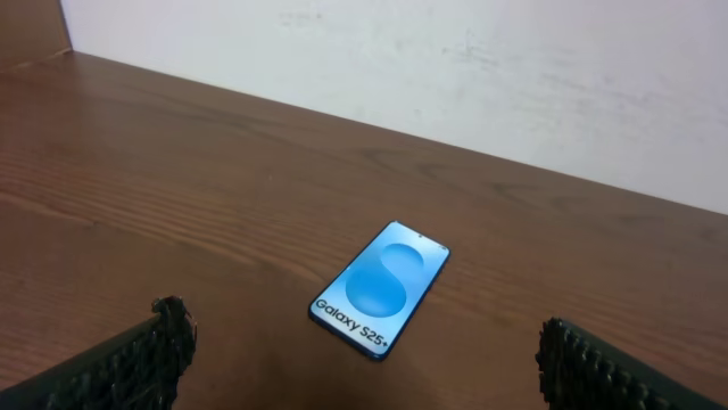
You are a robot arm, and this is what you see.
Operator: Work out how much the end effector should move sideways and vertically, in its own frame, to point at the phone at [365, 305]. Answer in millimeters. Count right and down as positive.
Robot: (-1, 142)
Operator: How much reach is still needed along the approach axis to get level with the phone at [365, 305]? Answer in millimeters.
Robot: 174
